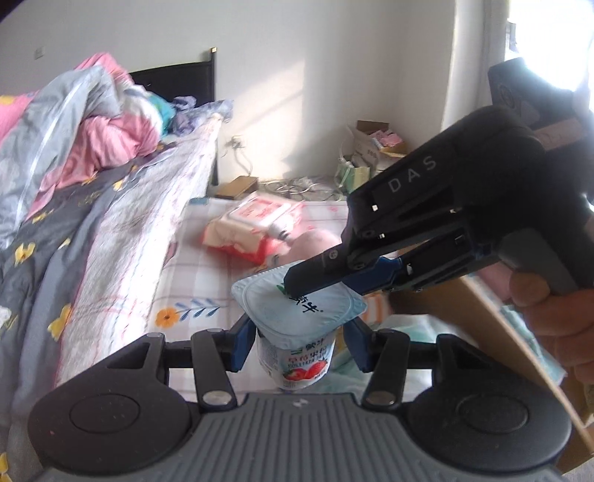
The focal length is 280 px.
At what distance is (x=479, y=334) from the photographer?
0.23m

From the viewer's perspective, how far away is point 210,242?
42.9cm

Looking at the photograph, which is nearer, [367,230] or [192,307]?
[367,230]

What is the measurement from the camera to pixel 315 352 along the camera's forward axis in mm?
135

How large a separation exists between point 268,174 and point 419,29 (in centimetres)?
148.2

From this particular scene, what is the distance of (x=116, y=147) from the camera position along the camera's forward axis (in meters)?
0.70

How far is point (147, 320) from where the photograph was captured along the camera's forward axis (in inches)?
11.39

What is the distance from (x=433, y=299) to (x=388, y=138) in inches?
61.70

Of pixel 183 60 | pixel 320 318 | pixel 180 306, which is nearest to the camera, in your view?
pixel 320 318

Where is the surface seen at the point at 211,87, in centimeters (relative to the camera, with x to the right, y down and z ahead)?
(-55.1, -101.7, 141.2)

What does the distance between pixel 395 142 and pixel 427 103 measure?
0.33m

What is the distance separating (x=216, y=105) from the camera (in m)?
1.38

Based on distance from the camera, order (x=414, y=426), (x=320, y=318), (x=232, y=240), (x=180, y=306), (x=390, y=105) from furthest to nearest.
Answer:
(x=390, y=105), (x=232, y=240), (x=180, y=306), (x=320, y=318), (x=414, y=426)

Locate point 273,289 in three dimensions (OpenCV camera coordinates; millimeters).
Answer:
(-14, 19, 143)

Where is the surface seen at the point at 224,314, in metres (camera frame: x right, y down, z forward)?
(-0.098, 0.080, 0.339)

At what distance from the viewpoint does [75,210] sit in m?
0.48

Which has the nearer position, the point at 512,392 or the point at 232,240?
the point at 512,392

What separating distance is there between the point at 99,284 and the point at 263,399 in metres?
0.34

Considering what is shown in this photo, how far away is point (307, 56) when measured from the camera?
1.45m

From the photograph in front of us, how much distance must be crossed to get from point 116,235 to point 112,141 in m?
0.51

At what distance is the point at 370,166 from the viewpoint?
1709mm

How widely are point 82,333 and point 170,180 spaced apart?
465 millimetres

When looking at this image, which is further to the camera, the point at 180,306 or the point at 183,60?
the point at 183,60
